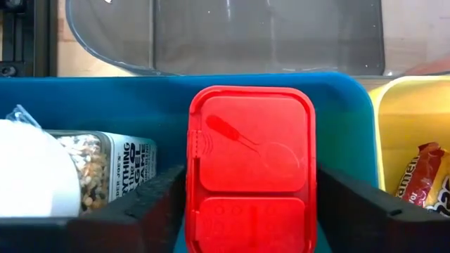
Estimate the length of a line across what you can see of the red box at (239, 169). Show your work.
Real span ~ 4.8 cm
Endpoints: (188, 169), (315, 169)
Span in pixels = 315 - 188 = 127 px
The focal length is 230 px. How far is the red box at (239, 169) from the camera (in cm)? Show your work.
Depth = focal length * real span / span in pixels = 230 * 4.8 / 127 = 8.7 cm
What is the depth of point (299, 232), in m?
0.083
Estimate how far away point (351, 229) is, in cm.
7.3
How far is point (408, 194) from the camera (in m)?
0.141
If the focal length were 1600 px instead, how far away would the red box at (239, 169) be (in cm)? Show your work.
Depth = focal length * real span / span in pixels = 1600 * 4.8 / 127 = 60.5 cm
